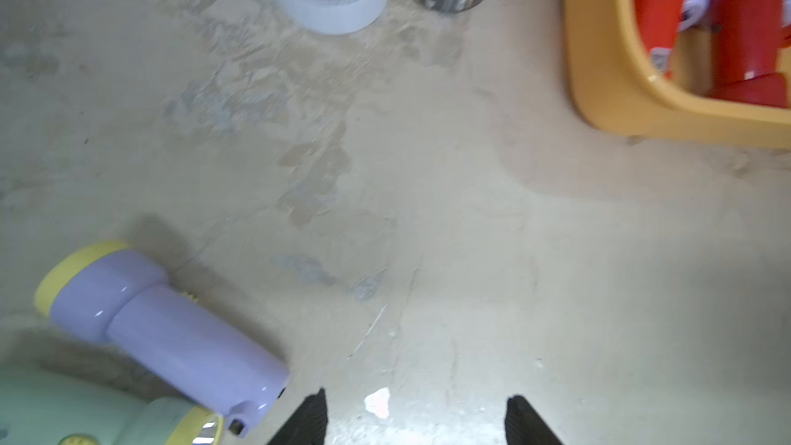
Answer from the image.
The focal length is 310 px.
Q: Given the gripper's current pointing direction, how far ahead of the fingertips is the pale green flashlight at [91, 439]?
A: 0.027 metres
Q: how far left-right is the pale green flashlight at [91, 439] relative to the hand
A: 0.156 metres left
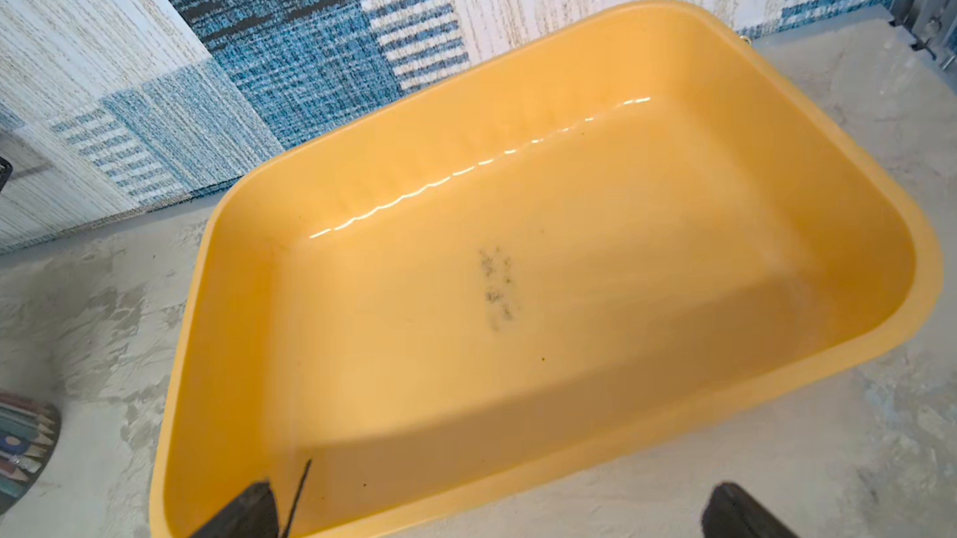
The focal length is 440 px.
Q: Given the gripper's current pointing direction, how far ahead of the fingertips is the yellow-orange tray at [553, 350]?
A: 0.153 metres
Q: how far left-right is the yellow-orange tray at [553, 350] relative to the hand
A: 0.034 metres right
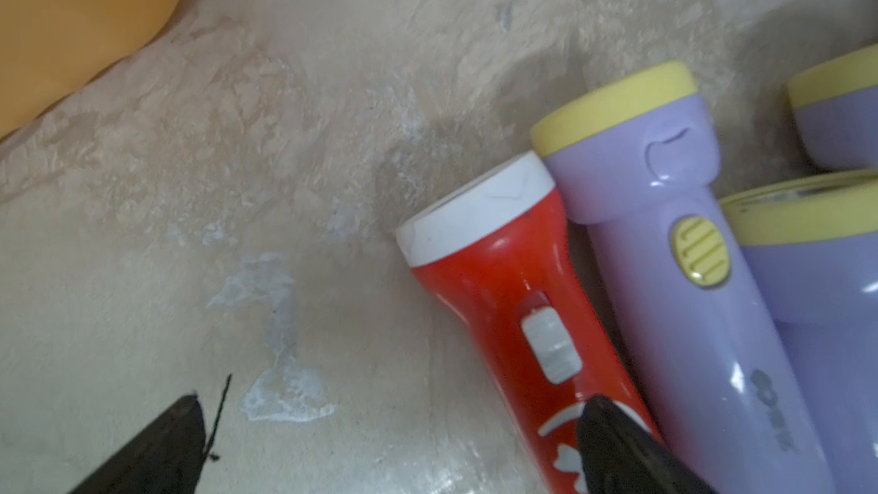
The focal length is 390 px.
Q: Given the gripper's current pointing direction, how far ahead of the fingertips is the red flashlight at [505, 293]?
A: 0.021 metres
Q: how far left-right is the red flashlight at [505, 293] relative to the hand
A: 0.029 metres right
